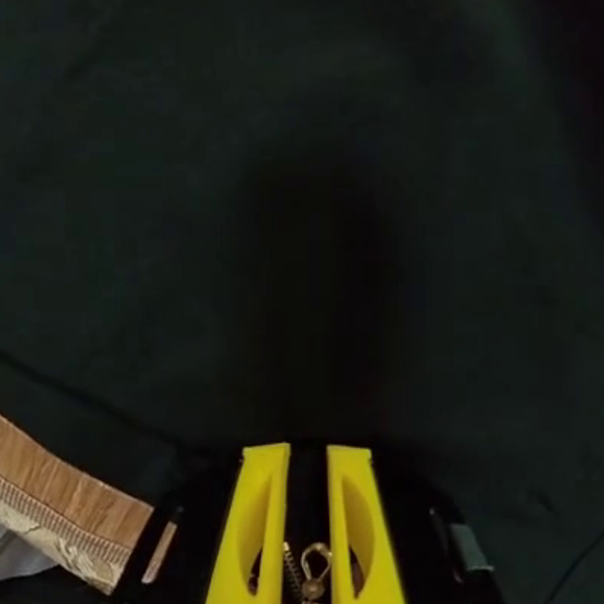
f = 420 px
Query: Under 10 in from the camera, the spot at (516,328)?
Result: yes
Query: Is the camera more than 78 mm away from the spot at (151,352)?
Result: yes
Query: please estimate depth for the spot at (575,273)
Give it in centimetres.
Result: approximately 17.5 cm
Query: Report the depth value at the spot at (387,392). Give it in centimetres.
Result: approximately 18.7 cm
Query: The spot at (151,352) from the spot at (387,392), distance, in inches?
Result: approximately 4.3 in
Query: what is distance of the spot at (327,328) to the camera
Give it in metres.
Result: approximately 0.184 m
